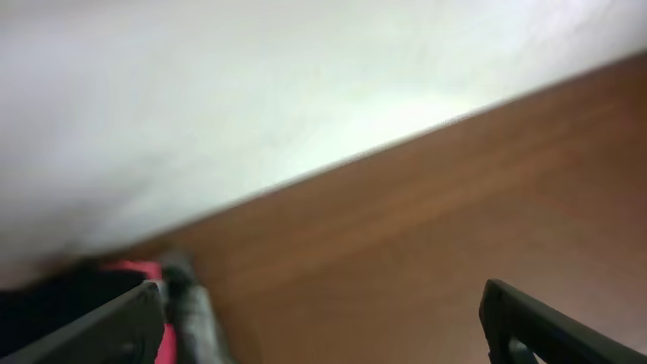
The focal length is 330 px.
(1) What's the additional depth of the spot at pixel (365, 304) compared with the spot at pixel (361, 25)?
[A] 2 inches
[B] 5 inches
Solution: B
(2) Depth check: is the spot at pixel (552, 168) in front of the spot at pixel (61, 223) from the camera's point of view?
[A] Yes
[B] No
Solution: B
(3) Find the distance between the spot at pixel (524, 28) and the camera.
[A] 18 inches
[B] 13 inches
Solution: A
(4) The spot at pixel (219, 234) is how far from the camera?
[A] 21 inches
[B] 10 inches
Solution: A
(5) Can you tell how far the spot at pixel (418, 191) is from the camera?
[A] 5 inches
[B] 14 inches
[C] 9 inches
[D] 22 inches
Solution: D
